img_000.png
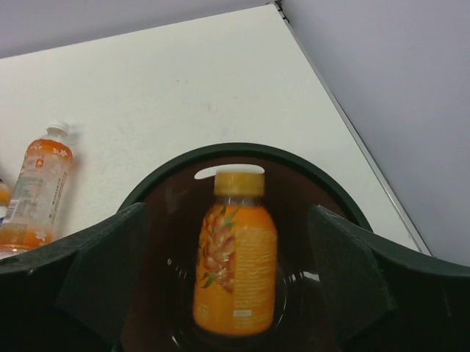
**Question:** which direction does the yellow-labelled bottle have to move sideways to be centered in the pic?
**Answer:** Right

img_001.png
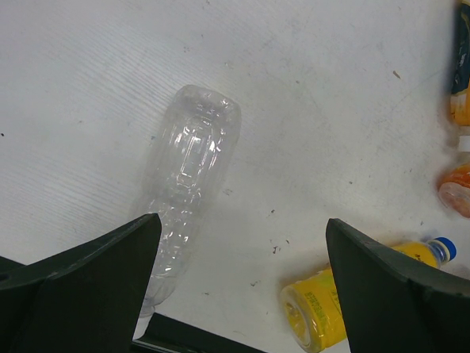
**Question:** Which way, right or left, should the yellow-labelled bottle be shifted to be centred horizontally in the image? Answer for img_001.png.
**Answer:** Left

